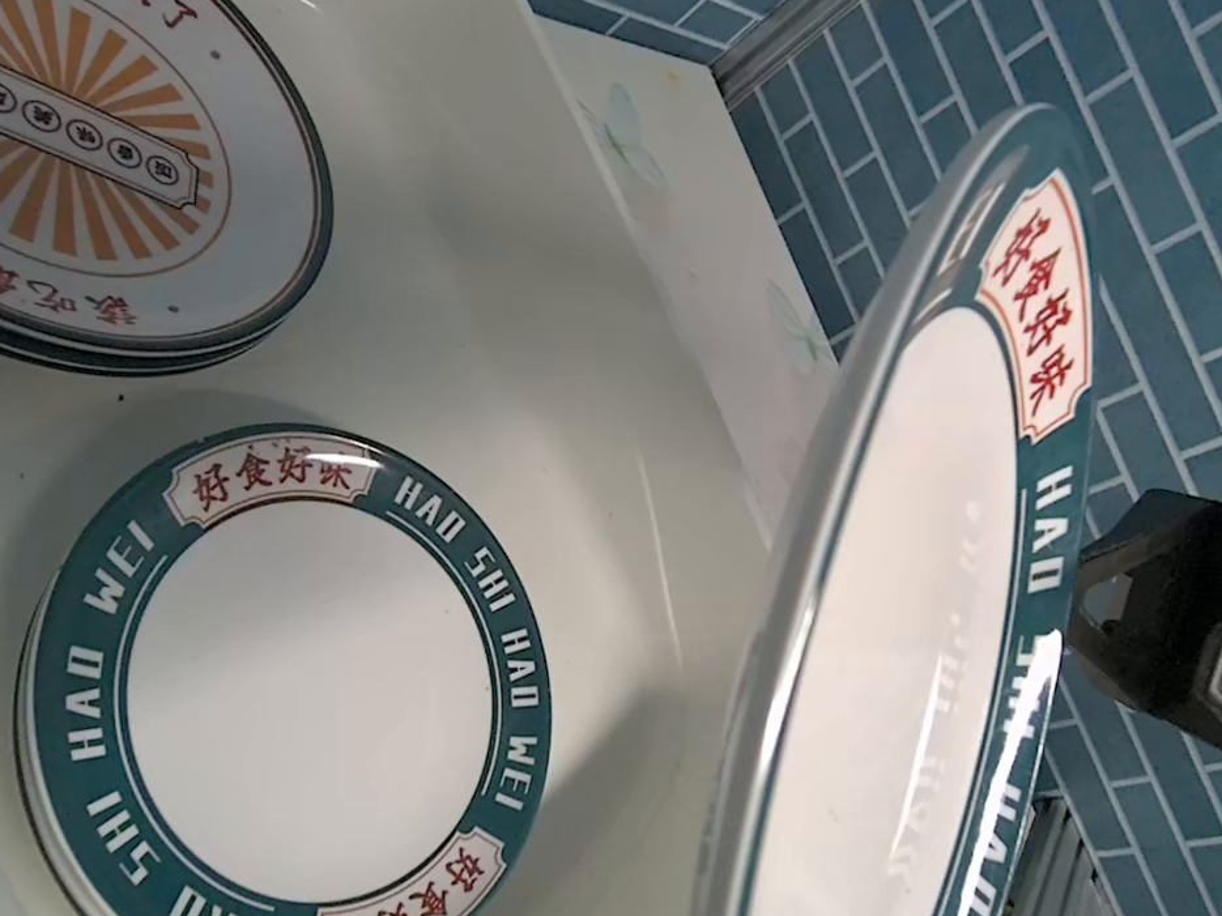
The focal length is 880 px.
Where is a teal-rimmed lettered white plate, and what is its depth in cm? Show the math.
Location: (281, 695)
Edges: (18, 717), (550, 717)
Size in pixels = 550 − 18 = 532 px
Actual size ≈ 17.8 cm
Distance from the camera = focal length × actual size ÷ size in pixels = 880 × 17.8 ÷ 532 = 29.4 cm
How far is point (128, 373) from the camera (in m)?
0.293
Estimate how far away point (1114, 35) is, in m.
0.703
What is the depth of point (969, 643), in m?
0.180
